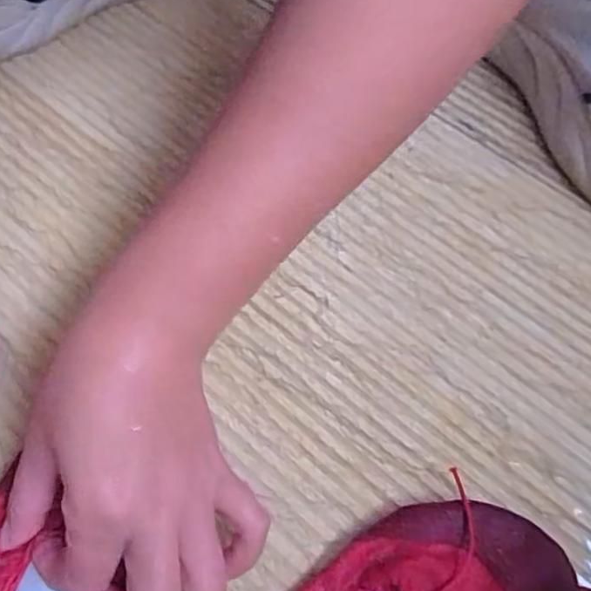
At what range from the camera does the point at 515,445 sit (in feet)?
1.07

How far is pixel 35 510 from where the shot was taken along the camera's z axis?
0.24 meters

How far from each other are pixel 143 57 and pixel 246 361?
0.742 ft

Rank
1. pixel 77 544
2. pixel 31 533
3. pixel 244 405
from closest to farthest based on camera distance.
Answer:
1. pixel 77 544
2. pixel 31 533
3. pixel 244 405

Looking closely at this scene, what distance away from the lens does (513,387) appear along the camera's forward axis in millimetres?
343

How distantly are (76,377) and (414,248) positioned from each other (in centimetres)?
21.7

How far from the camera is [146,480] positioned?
222 millimetres

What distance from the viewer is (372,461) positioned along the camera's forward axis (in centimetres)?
31.0

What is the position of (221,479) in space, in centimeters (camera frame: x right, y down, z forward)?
(-3.1, 7.5, 25.3)

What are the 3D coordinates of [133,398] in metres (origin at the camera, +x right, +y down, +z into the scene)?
(-0.060, 0.038, 0.226)

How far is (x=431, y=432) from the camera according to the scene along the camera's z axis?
12.77 inches

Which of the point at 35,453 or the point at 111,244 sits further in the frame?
the point at 111,244

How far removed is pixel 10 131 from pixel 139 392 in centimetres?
23.1

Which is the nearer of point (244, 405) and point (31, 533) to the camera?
point (31, 533)

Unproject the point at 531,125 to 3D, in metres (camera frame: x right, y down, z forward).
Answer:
(0.141, -0.104, 0.433)

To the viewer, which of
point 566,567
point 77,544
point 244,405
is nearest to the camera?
point 77,544

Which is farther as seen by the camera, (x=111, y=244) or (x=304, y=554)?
(x=111, y=244)

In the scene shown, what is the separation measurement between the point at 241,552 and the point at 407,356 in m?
0.14

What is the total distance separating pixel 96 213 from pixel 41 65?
0.12 meters

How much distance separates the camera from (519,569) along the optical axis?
0.911 feet

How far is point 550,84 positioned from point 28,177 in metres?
0.32

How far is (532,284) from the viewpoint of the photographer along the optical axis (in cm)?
37.7

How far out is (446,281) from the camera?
0.37m
